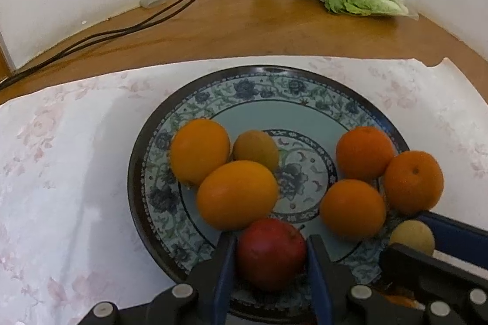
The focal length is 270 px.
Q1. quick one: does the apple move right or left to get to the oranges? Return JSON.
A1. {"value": "right"}

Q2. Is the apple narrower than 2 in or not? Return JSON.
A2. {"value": true}

